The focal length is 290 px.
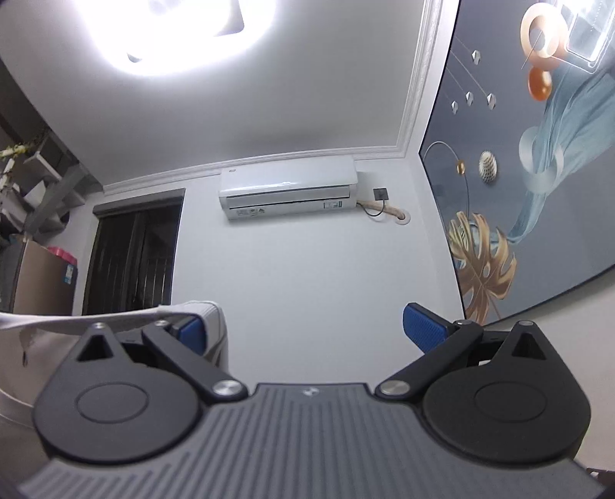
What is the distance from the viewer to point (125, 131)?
1.406 metres

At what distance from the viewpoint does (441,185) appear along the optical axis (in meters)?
1.243

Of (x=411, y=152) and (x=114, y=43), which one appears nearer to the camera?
(x=114, y=43)

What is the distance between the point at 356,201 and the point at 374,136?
1.517 feet

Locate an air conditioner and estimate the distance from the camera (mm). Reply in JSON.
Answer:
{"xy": [288, 188], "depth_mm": 1565}

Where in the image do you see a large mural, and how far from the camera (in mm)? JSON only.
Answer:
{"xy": [531, 173], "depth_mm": 613}

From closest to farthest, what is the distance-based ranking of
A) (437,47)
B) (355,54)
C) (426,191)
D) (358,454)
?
(358,454) → (437,47) → (355,54) → (426,191)

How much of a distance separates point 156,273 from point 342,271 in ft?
4.103

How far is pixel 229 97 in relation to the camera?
4.396 feet

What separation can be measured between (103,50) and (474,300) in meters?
2.021

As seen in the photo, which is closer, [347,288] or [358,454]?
[358,454]

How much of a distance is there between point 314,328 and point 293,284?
0.270 m

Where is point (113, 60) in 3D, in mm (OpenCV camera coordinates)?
(-969, -871, 930)

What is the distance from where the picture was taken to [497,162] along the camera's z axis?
77.0 centimetres

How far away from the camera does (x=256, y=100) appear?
4.554ft

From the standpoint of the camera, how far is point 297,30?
101.0 centimetres

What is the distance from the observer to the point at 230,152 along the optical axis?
1763mm

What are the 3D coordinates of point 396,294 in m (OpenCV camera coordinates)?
(0.451, 0.300, 1.462)

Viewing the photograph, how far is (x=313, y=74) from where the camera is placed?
49.62 inches
